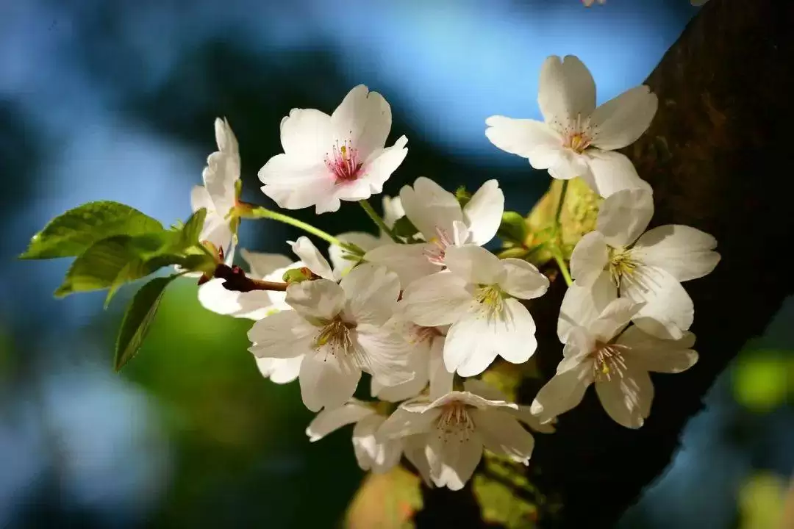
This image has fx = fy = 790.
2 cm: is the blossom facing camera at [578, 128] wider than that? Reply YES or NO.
YES
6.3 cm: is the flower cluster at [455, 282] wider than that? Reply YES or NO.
YES
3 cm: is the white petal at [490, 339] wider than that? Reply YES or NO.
NO
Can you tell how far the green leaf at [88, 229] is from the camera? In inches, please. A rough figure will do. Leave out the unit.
7
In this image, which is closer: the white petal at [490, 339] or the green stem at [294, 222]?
white petal
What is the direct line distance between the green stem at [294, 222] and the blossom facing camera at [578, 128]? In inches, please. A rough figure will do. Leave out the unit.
3
